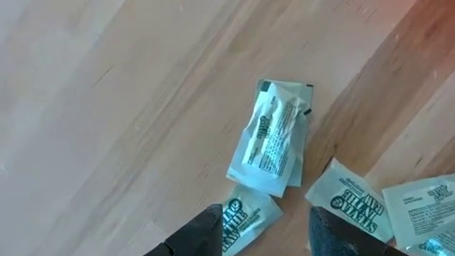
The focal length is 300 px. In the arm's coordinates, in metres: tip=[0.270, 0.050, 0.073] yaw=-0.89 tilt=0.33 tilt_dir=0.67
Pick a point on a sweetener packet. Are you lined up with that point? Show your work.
Sweetener packet: at (269, 153)
Where the gripper would land: (259, 199)
Offset right in the image ≈ 0.004 m
Offset up in the image ≈ 0.027 m
Image right, in the arm's axes = (cos(yaw), sin(yaw)) = (cos(-0.89), sin(-0.89)) = (0.629, -0.777)
Image up, in the arm's axes = (-sin(yaw), cos(yaw)) = (0.777, 0.629)
Move = offset right × image right + offset up × image up = 0.004 × (0.629, -0.777) + 0.027 × (0.777, 0.629) = (0.023, 0.014) m
Goal = tip + move = (0.270, 0.050) + (0.023, 0.014) = (0.293, 0.064) m
Length of the move = √(0.023² + 0.014²) = 0.027 m
Lined up (within 0.02 m)? 0.027 ≥ 0.02, so no
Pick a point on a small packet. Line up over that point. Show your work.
Small packet: at (432, 203)
Where the gripper would land: (259, 199)
Offset right in the image ≈ 0.101 m
Offset up in the image ≈ -0.003 m
Image right, in the arm's axes = (cos(yaw), sin(yaw)) = (cos(-0.89), sin(-0.89)) = (0.629, -0.777)
Image up, in the arm's axes = (-sin(yaw), cos(yaw)) = (0.777, 0.629)
Move = offset right × image right + offset up × image up = 0.101 × (0.629, -0.777) + (-0.003) × (0.777, 0.629) = (0.061, -0.080) m
Goal = tip + move = (0.270, 0.050) + (0.061, -0.080) = (0.331, -0.030) m
Length of the move = √(0.061² + (-0.080)²) = 0.101 m
Lined up already (within 0.02 m)? 0.101 ≥ 0.02, so no
